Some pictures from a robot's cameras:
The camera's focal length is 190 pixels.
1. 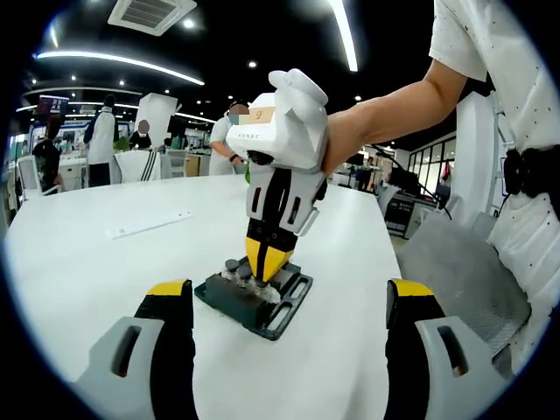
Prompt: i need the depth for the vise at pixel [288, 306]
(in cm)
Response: Looks like 24 cm.

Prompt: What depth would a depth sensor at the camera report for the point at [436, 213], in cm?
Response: I'd estimate 37 cm.

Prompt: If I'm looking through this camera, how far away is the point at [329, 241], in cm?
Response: It's 50 cm away.

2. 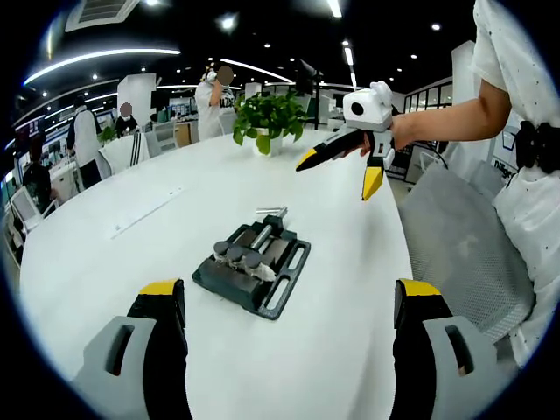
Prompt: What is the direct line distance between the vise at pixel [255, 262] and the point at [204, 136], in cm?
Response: Somewhere around 171 cm.

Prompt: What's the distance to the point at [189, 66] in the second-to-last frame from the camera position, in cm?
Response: Maybe 300 cm.

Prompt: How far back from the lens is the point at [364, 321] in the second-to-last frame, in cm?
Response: It's roughly 21 cm from the lens.

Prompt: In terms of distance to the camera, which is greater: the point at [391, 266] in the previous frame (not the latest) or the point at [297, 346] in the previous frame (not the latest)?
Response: I think the point at [391, 266] in the previous frame (not the latest).

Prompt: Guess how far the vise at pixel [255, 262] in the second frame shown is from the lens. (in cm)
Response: 20 cm.

